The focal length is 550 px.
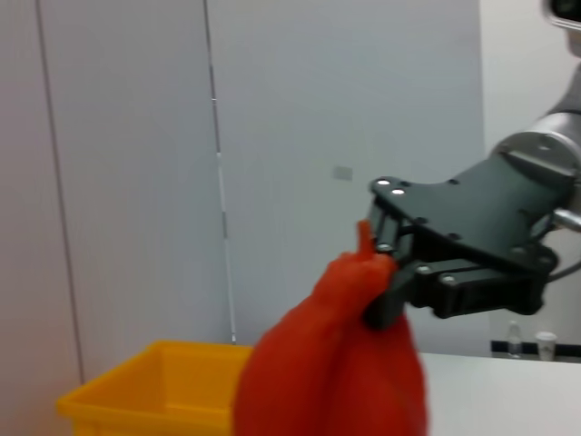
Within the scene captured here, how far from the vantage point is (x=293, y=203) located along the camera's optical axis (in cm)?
87.2

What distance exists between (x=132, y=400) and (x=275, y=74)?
536 millimetres

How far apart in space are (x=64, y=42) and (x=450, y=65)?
506 mm

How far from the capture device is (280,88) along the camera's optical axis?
85.1cm

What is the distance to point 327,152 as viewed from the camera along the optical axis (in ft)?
2.77

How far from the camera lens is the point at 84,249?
21.13 inches

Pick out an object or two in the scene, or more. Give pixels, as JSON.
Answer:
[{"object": "orange", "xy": [334, 382]}]

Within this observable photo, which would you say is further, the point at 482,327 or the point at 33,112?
the point at 482,327

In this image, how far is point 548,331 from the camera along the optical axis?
2832 mm

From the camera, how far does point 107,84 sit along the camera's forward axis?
23.20 inches

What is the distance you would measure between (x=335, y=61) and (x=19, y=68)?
1.561 feet

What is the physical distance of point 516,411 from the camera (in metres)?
0.61

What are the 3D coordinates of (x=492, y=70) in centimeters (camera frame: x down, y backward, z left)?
(-66.2, -246.4, -91.9)

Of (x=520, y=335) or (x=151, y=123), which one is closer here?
(x=151, y=123)

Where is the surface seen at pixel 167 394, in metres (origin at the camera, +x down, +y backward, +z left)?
(0.169, -0.539, 0.113)

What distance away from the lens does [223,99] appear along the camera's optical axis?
88.1cm

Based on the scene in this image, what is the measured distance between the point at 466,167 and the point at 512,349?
241.3 cm
